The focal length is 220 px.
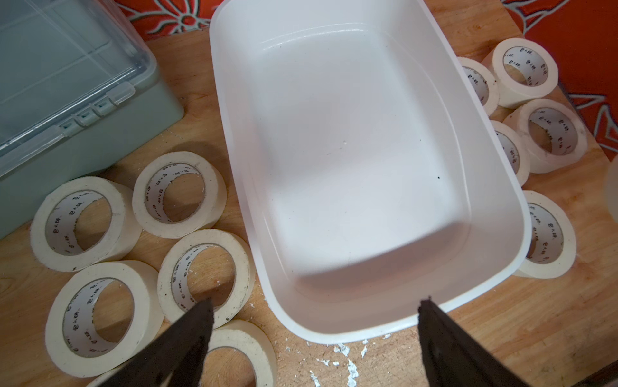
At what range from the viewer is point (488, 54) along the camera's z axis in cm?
43.0

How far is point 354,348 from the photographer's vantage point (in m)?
0.293

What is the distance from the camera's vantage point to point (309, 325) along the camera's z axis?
22.6 cm

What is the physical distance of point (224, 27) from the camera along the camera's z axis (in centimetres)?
32.2

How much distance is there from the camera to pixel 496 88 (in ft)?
1.203

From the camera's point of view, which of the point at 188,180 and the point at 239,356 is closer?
the point at 239,356

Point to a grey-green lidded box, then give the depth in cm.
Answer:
(67,83), 20.3 cm

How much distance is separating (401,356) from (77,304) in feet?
1.390

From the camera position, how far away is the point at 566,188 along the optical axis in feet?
1.193

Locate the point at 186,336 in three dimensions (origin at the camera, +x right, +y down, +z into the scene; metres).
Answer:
(-0.046, 0.051, 0.079)

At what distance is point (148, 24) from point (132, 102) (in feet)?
0.694

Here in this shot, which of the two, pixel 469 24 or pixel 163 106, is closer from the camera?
pixel 163 106

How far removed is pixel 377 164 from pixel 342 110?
108mm

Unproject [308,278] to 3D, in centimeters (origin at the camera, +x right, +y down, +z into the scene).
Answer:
(-0.5, 12.1, 30.9)

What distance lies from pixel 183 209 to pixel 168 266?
0.083 meters

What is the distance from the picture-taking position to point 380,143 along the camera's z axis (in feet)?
1.201

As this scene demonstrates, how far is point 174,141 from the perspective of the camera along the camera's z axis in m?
0.354

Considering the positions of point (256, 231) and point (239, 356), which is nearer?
point (256, 231)

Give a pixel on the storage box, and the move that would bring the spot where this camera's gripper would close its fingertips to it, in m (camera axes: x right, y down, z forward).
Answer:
(334, 141), offset (0.039, -0.123, 0.268)
